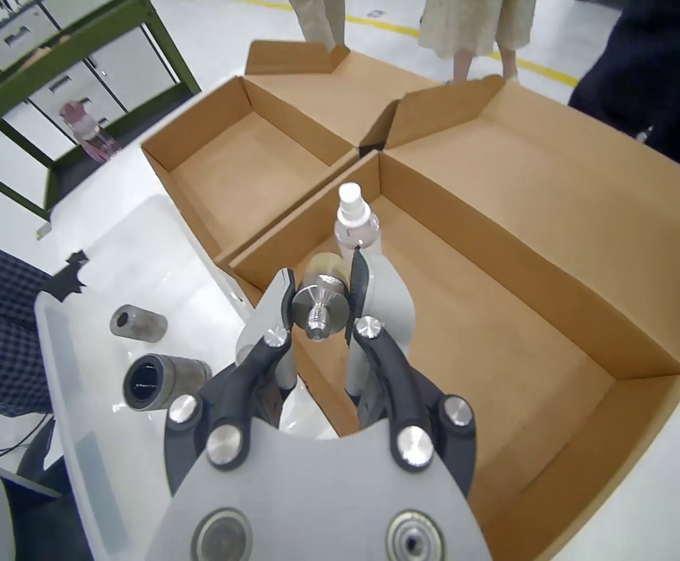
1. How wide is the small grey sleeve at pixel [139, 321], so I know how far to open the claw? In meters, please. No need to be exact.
0.04 m.
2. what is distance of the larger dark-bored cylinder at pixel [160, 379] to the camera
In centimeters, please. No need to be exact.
23 cm.
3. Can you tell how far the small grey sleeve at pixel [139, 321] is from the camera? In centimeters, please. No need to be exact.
29 cm.
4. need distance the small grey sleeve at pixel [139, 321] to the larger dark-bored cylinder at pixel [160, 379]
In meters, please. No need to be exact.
0.10 m.
